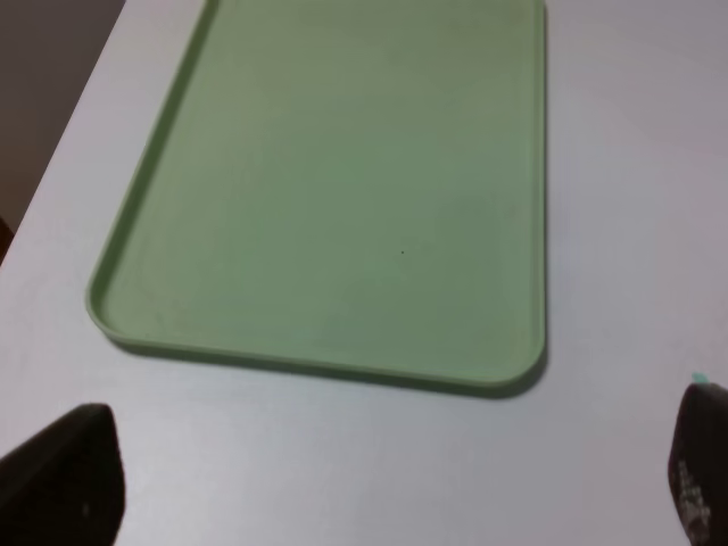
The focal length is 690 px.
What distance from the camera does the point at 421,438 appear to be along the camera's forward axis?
0.371 meters

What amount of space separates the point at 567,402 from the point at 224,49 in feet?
1.228

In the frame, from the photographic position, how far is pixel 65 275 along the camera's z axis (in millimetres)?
433

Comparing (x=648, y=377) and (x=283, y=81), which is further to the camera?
(x=283, y=81)

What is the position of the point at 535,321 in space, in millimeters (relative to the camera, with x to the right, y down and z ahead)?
(101, 30, 406)

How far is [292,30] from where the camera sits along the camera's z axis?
56.6cm

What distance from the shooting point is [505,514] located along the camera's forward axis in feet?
1.141

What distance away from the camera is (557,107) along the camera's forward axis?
0.513 m

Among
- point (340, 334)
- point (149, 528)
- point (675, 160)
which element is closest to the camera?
point (149, 528)

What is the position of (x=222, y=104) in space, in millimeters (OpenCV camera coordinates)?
(-104, -124, 518)

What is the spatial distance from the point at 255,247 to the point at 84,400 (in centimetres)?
13.4

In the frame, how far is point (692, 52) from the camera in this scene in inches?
21.53

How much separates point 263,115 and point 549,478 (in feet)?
1.041

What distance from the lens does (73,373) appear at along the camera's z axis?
0.395 metres

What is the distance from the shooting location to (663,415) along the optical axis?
0.377 m

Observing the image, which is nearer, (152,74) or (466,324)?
(466,324)

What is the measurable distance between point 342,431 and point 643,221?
240 millimetres

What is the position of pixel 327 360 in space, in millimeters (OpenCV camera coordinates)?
(-20, 51, 395)

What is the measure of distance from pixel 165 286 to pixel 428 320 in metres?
0.162

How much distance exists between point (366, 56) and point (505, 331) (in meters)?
0.261

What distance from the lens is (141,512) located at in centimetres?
35.1

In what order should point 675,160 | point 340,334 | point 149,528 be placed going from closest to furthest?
point 149,528
point 340,334
point 675,160

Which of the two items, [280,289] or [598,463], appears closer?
[598,463]
